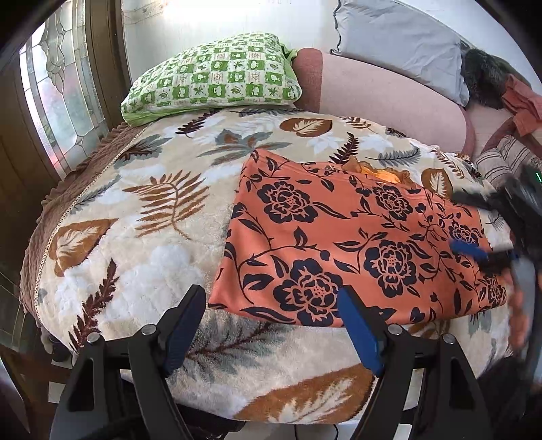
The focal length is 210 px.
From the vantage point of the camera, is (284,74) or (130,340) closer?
(130,340)

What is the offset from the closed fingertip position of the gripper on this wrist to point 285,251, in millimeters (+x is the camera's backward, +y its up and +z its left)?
(-89, 14, -16)

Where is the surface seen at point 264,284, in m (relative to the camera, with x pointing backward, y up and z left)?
(-0.196, -0.050, 0.005)

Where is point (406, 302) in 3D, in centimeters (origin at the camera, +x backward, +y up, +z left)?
(-18.8, -7.9, -15.4)

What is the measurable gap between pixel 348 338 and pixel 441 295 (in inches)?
5.57

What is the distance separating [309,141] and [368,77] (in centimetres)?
40.1

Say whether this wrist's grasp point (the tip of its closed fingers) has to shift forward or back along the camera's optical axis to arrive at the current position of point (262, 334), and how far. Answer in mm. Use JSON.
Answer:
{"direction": "forward", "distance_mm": 59}

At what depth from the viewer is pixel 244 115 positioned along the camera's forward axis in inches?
19.16

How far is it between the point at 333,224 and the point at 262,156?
0.153m

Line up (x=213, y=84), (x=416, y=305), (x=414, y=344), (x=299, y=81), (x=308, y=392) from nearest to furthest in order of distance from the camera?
(x=414, y=344), (x=308, y=392), (x=416, y=305), (x=213, y=84), (x=299, y=81)

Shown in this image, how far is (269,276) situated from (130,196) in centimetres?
28.1

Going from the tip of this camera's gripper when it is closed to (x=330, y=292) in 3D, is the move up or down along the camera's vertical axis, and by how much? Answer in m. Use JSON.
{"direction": "down", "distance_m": 0.026}

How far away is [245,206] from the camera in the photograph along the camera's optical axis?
25.0 cm

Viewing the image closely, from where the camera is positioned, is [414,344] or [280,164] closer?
[414,344]

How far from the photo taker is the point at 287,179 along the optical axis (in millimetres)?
304

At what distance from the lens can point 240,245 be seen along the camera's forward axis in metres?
0.215

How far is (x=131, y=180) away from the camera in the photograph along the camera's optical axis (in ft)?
1.069

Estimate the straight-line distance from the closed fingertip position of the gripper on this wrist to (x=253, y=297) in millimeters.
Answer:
66

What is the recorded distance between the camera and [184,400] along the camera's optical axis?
0.146m

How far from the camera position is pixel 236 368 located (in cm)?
17.0

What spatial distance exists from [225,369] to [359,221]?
0.238m

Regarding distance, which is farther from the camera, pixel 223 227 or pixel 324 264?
pixel 223 227

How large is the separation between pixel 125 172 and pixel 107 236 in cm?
17.6

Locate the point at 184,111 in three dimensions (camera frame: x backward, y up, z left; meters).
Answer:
(-0.475, 0.338, 0.241)

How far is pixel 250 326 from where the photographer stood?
19.3cm

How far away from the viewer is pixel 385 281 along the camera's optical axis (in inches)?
8.12

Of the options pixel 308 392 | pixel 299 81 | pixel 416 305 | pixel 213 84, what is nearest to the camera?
pixel 308 392
